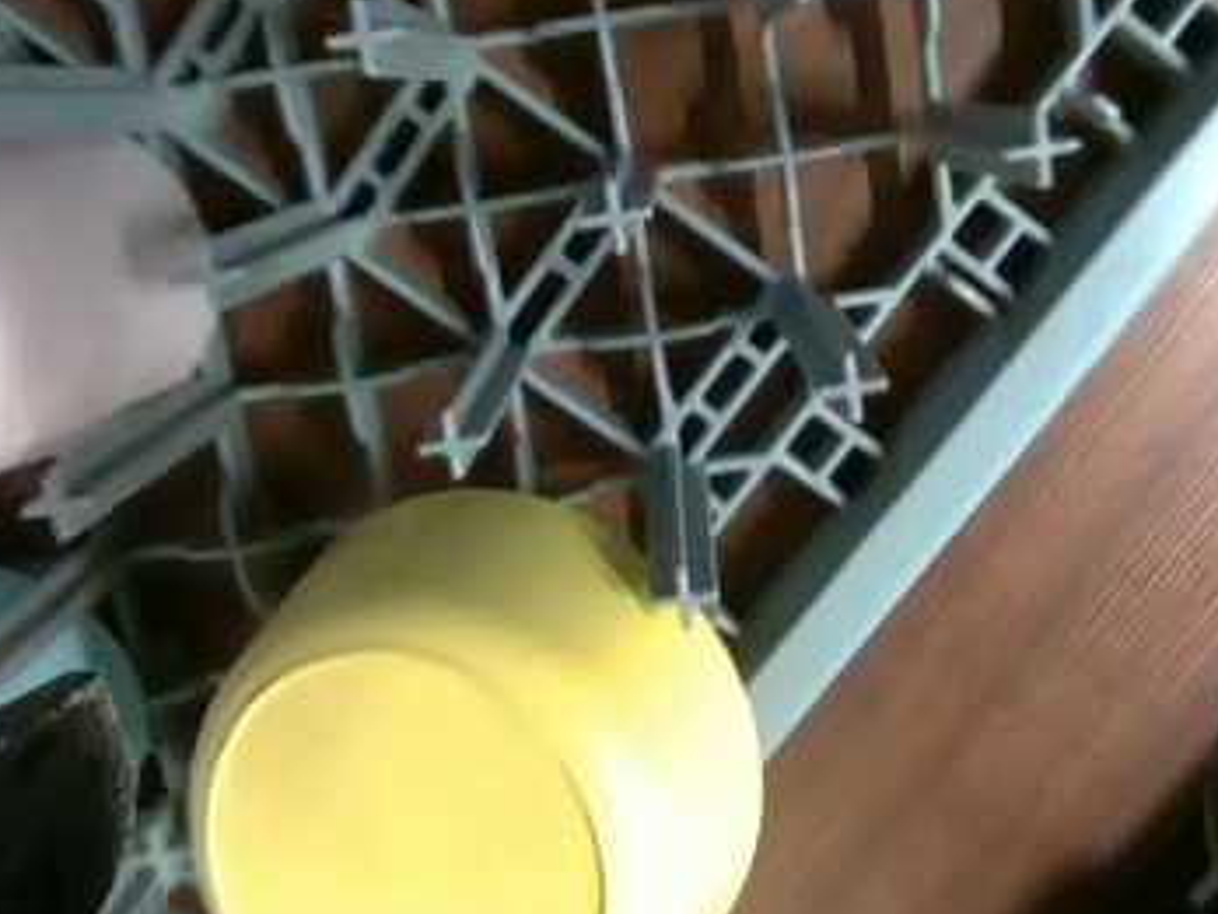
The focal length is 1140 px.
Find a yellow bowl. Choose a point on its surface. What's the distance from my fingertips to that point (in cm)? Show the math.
Where the fingertips would meet: at (659, 738), depth ≈ 9.5 cm
Yellow bowl: at (481, 768), depth ≈ 20.3 cm
Forward = object depth - fingertip depth = 20.3 - 9.5 = 10.8 cm
Right of the fingertips ≈ -3.2 cm
Down from the fingertips ≈ 4.5 cm
Straight-line distance = √(forward² + right² + down²) = √(10.8² + (-3.2)² + 4.5²) = 12.1 cm
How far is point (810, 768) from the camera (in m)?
0.326
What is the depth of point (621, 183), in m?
0.273
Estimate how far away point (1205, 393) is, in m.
0.300
